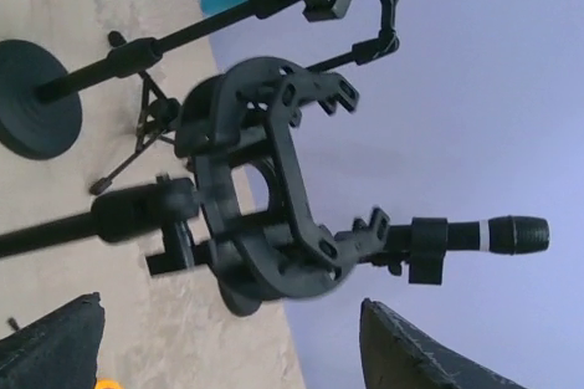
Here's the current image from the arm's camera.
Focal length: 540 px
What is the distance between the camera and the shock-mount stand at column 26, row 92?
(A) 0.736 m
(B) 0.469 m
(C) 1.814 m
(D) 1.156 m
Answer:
B
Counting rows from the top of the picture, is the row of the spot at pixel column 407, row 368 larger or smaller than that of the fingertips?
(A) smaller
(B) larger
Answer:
B
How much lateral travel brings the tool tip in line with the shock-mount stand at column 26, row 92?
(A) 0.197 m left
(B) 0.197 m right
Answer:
A
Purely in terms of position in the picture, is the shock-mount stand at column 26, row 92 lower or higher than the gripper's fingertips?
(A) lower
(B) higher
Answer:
B
